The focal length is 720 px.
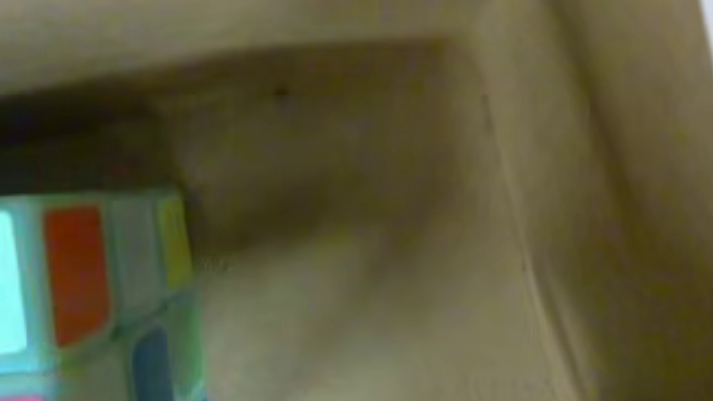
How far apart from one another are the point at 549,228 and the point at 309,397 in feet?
0.18

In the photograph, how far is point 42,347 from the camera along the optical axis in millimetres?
79

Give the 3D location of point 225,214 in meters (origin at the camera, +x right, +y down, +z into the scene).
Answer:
(-0.024, 0.003, 0.136)

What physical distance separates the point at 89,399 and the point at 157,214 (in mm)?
40

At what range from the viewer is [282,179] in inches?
5.33

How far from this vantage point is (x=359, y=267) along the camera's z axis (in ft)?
0.45

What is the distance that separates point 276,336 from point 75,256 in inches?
2.23

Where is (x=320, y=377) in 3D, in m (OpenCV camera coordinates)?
(-0.007, 0.034, 0.137)

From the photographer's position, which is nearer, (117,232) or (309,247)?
(117,232)

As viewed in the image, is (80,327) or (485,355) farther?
(485,355)

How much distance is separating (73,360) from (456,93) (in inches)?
3.12

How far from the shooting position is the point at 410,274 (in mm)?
135

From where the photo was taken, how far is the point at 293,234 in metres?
0.14

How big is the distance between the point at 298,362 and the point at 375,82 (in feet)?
0.18

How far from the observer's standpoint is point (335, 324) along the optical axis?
0.14 m

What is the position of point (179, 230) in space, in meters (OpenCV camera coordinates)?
(-0.031, 0.005, 0.131)

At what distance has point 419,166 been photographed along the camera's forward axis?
5.25 inches

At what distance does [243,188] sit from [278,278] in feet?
0.06

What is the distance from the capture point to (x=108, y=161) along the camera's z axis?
0.451 feet

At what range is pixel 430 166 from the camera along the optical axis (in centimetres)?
13.3

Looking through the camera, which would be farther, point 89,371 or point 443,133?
point 443,133
